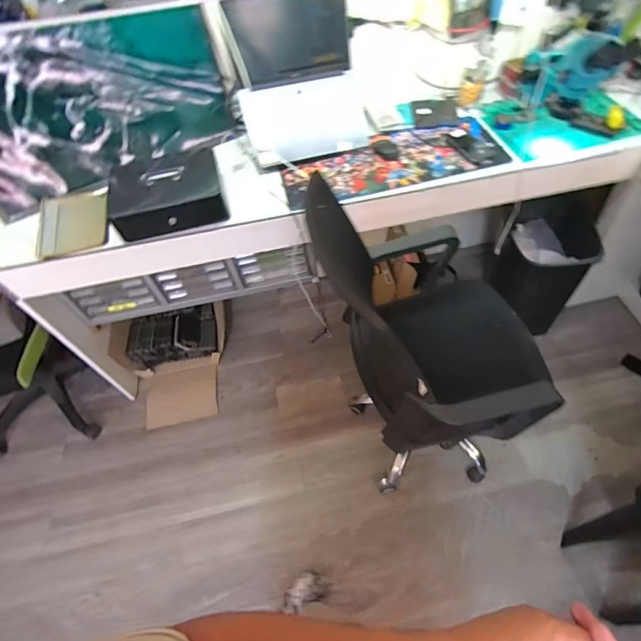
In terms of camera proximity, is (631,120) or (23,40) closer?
(23,40)

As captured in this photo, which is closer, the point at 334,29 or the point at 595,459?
the point at 334,29

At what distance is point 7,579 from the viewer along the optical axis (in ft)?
4.251

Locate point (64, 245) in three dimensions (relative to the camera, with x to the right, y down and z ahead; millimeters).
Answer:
(-697, -201, 1176)

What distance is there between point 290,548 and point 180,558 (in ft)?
1.206

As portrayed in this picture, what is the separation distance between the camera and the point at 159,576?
4.152 ft

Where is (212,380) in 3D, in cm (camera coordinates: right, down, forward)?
(-45.3, 26.1, 172.5)

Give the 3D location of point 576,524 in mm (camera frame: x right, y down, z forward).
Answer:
(843, 674, 1185)

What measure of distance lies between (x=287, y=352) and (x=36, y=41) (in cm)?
115.8

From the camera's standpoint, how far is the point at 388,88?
1.285m

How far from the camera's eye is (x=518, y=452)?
1.356 meters

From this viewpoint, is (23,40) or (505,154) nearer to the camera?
(23,40)

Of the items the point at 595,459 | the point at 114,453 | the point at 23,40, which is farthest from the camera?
the point at 114,453

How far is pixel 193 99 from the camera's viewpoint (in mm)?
1263

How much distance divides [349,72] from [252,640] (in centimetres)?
136.2

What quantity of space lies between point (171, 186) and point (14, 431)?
112.2 centimetres

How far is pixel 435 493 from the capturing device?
4.324 ft

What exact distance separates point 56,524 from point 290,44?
169.3 cm

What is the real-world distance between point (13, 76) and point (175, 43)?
390 mm

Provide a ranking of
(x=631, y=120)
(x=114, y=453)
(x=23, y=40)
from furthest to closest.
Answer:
(x=114, y=453)
(x=631, y=120)
(x=23, y=40)

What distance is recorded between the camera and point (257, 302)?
1.989 m

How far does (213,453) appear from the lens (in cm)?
153.7

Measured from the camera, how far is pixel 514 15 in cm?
114.2
